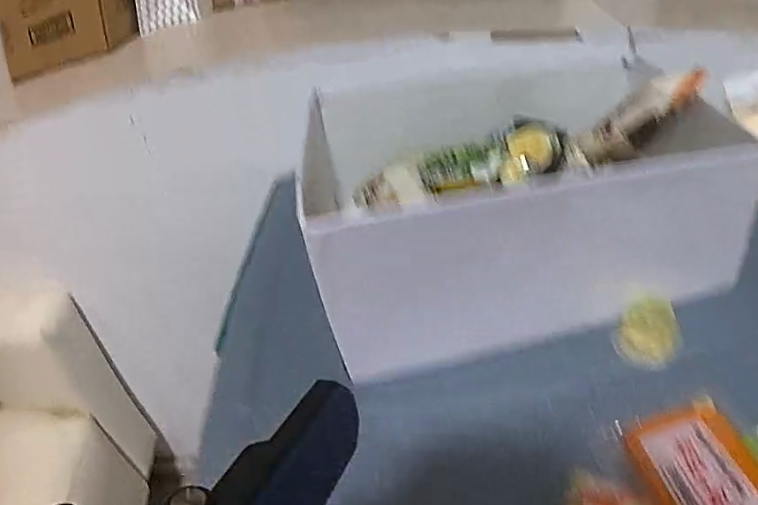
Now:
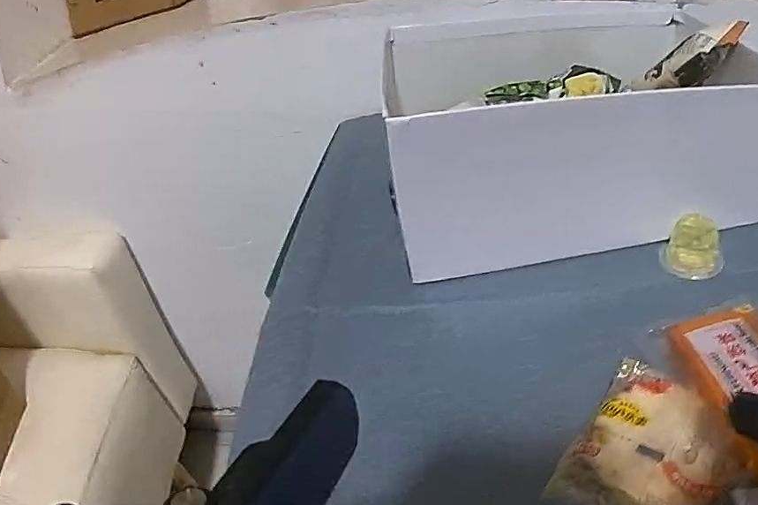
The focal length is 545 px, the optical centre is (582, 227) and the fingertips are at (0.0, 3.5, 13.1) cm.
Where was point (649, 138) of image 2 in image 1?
[596, 222]
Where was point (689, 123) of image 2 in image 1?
[640, 202]
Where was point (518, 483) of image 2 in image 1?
out of view
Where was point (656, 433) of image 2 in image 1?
out of view
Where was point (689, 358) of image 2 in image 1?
[645, 469]
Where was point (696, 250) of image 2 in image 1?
[651, 331]
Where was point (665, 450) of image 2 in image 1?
out of view
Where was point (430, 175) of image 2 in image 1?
[357, 283]
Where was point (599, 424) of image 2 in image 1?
out of view
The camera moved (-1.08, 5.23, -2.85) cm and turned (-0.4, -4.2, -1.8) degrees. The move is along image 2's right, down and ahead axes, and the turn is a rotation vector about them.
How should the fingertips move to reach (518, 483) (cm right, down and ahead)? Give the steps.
Same point in image 1: out of view, so can't triangulate
Depth ≈ 23.9 cm
Right of the camera ≈ -3.1 cm
Down from the camera ≈ 12.2 cm
From the fingertips = (right, down, depth) - fingertips = (-3.1, 12.2, 23.9) - (0.0, 3.5, 13.1) = (-3.1, 8.7, 10.8) cm
Between the fingers? no
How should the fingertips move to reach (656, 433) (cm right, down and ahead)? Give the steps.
Same point in image 1: out of view, so can't triangulate
Depth ≈ 24.3 cm
Right of the camera ≈ 3.5 cm
Down from the camera ≈ 9.8 cm
From the fingertips = (right, down, depth) - fingertips = (3.5, 9.8, 24.3) - (0.0, 3.5, 13.1) = (3.5, 6.3, 11.2) cm
Between the fingers? no
